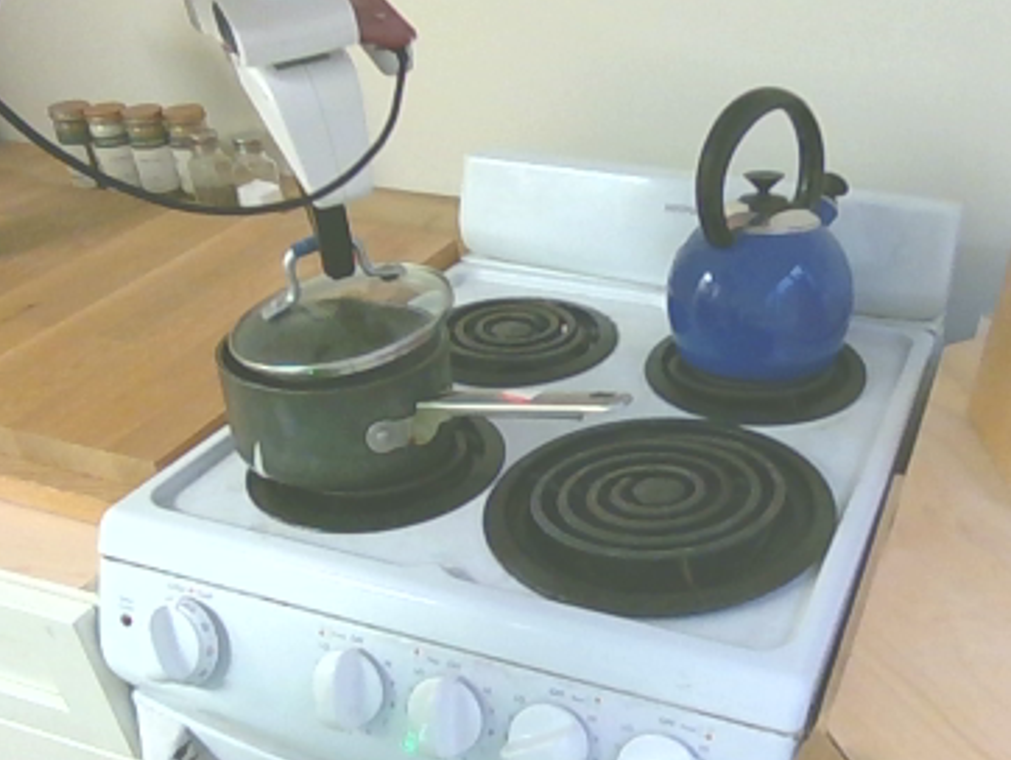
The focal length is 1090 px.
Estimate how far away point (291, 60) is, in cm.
56.2
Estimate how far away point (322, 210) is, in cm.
69.1
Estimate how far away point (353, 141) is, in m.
0.589
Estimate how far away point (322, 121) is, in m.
0.577
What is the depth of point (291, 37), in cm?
55.5
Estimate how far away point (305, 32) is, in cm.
55.7
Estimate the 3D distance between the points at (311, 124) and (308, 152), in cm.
1.5
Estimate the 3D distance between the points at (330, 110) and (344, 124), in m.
0.010
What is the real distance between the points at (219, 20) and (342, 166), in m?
0.093
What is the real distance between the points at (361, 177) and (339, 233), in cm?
11.6
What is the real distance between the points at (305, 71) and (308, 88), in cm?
0.9
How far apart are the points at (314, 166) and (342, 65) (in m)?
0.054
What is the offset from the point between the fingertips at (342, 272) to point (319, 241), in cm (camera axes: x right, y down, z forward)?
-0.5, -1.3, -3.4
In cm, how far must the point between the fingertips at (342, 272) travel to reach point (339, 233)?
3.8
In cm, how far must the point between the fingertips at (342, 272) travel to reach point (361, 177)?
15.0
